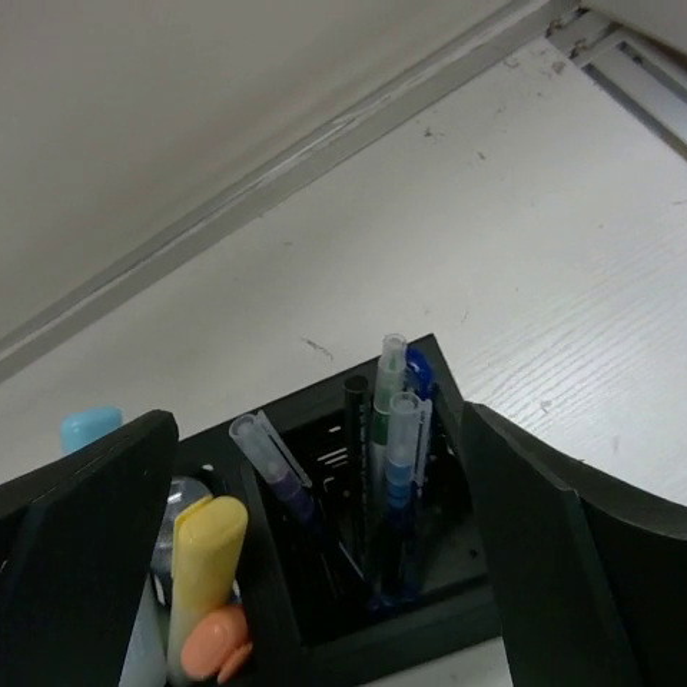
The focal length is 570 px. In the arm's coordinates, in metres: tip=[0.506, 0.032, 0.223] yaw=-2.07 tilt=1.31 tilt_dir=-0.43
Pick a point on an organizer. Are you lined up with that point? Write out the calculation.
Organizer: at (314, 640)
Where the gripper would land, going straight down: (382, 477)
Offset right in the image ≈ -0.028 m
Offset up in the image ≈ -0.057 m
Image right, in the arm's axes = (cos(yaw), sin(yaw)) = (cos(-2.07), sin(-2.07)) = (-0.479, -0.878)
Image up, in the arm's axes = (-sin(yaw), cos(yaw)) = (0.878, -0.479)
Move = offset right × image right + offset up × image up = -0.028 × (-0.479, -0.878) + (-0.057) × (0.878, -0.479) = (-0.037, 0.052) m
New position = tip + move = (0.506, 0.032) + (-0.037, 0.052) = (0.469, 0.084) m
Length of the move = √((-0.037)² + 0.052²) = 0.064 m
Lined up (within 0.02 m)? 0.064 ≥ 0.02, so no
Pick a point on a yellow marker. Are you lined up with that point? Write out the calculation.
Yellow marker: at (209, 530)
Where the gripper would land, going straight down: (382, 477)
Offset right in the image ≈ -0.043 m
Offset up in the image ≈ -0.024 m
Image right, in the arm's axes = (cos(yaw), sin(yaw)) = (cos(-2.07), sin(-2.07)) = (-0.479, -0.878)
Image up, in the arm's axes = (-sin(yaw), cos(yaw)) = (0.878, -0.479)
Move = offset right × image right + offset up × image up = -0.043 × (-0.479, -0.878) + (-0.024) × (0.878, -0.479) = (0.000, 0.049) m
New position = tip + move = (0.506, 0.032) + (0.000, 0.049) = (0.506, 0.081) m
Length of the move = √(0.000² + 0.049²) = 0.049 m
Lined up (within 0.02 m)? 0.049 ≥ 0.02, so no
